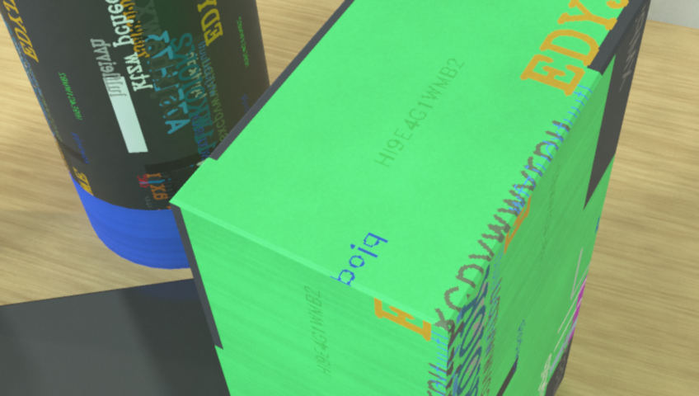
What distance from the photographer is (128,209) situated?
0.385m

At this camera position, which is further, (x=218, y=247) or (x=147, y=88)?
(x=147, y=88)

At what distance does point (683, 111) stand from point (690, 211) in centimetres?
5.8

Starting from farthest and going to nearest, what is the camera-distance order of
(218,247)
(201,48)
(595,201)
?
(201,48) > (595,201) > (218,247)

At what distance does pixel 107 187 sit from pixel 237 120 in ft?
0.186

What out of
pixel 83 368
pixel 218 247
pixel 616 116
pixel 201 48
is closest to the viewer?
pixel 218 247

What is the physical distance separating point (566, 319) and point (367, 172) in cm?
14.1

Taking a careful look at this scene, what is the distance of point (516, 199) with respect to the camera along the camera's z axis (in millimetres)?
193

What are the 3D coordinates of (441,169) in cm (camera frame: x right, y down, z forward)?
(1.8, -0.6, 19.9)

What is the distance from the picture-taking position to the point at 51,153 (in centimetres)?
45.9

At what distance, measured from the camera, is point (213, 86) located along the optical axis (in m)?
0.348

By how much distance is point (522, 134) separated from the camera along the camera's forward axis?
0.667ft

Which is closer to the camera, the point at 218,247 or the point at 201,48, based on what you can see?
the point at 218,247

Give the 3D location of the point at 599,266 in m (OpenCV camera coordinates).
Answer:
(0.102, 0.028, 0.404)

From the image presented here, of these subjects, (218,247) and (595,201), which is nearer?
(218,247)

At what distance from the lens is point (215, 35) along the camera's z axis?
335 millimetres

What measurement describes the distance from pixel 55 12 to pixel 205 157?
0.274 ft

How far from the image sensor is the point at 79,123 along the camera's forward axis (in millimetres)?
350

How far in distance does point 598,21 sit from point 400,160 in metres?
0.060

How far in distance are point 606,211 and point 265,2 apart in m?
0.210

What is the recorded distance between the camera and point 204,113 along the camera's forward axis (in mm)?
353

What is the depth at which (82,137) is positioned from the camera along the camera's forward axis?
0.357 metres

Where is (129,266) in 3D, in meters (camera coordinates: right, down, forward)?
(-0.092, 0.029, 0.417)
